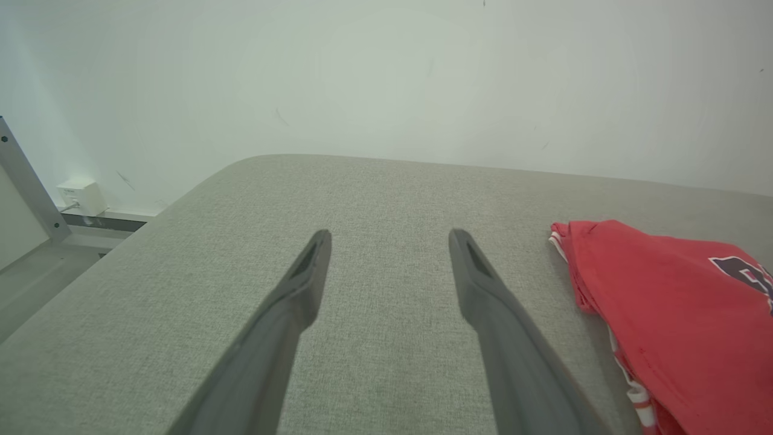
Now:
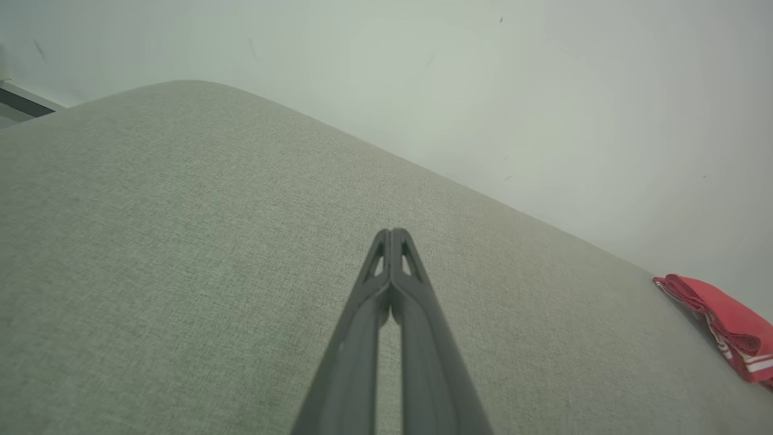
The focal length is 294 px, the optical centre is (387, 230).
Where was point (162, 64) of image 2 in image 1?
[214, 156]
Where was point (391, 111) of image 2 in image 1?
[410, 125]
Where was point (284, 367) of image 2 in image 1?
[380, 360]
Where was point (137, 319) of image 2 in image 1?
hidden
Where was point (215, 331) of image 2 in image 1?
[318, 343]
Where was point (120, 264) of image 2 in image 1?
[236, 311]
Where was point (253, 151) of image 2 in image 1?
[306, 198]
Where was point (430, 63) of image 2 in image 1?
[431, 69]
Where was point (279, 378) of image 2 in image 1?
[379, 369]
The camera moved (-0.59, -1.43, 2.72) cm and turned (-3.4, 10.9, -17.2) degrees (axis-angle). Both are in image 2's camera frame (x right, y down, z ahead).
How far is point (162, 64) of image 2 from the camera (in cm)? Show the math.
Match in image 1: (214, 156)
Lens distortion: too large to triangulate
Depth by eye ≈ 58.1 cm
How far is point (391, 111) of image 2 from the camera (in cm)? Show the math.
Match in image 1: (410, 125)
Lens distortion: small
With the camera's turn undone = (410, 125) rotated by (3.4, -10.9, 17.2) degrees = (388, 109)
Disparity in x = 388 - 391 = -3 px, too small to triangulate
Depth by eye ≈ 60.1 cm
